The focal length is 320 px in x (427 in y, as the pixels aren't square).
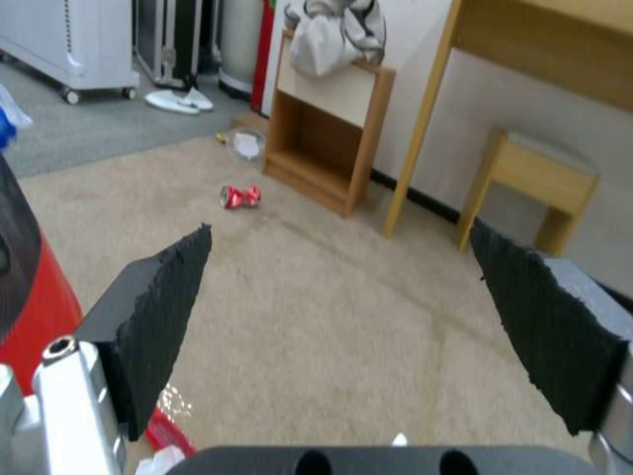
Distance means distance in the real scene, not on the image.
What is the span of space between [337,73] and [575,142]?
1072 millimetres

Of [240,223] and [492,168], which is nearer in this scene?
[240,223]

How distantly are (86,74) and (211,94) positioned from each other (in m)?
0.796

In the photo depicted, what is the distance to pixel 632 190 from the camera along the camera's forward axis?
1.329 m

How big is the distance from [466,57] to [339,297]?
113.7 centimetres

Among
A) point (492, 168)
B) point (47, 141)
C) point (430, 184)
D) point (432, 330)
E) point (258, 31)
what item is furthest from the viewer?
point (258, 31)

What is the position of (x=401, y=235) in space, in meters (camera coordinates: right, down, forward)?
(0.346, -0.007, 1.318)

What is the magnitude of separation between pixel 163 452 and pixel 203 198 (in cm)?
71.8

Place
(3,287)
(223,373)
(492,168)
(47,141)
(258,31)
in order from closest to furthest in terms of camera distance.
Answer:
(3,287) → (223,373) → (47,141) → (492,168) → (258,31)

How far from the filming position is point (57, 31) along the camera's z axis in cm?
129.7

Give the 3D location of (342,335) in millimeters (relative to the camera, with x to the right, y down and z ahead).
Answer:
(64, 181, 800)

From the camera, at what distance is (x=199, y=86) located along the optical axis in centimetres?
213.3

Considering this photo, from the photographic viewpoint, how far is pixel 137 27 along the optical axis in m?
1.863

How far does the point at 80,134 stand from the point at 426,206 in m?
1.533

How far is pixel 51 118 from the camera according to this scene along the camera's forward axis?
1.216 meters

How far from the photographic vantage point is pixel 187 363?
62.0 cm

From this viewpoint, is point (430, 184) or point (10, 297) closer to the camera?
point (10, 297)

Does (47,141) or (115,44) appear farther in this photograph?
(115,44)

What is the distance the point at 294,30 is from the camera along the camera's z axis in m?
1.275

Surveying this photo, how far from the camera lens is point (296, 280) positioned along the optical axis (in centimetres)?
90.6

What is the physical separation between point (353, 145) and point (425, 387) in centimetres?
91.2

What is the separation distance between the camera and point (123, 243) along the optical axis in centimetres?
81.7

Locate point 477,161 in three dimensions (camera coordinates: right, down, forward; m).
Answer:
(0.778, -0.281, 1.554)
